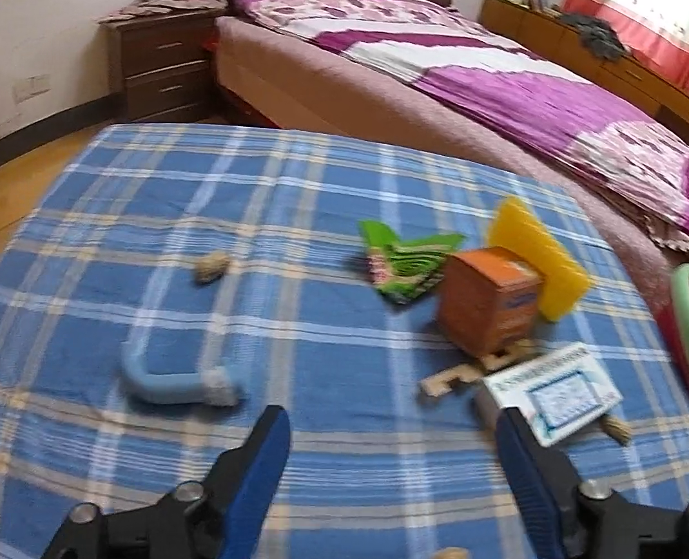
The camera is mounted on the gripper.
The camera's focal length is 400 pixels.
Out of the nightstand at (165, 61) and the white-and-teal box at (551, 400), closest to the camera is the white-and-teal box.
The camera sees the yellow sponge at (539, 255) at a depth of 0.211 metres.
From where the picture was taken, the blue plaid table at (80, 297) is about 0.213 metres away.
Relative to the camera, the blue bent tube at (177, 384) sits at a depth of 0.171 metres.
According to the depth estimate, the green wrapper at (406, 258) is 0.274 metres from the camera.
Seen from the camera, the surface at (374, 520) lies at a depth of 0.154 metres.
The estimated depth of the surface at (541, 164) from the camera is 0.730 metres.
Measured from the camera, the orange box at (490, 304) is 0.199 metres away.
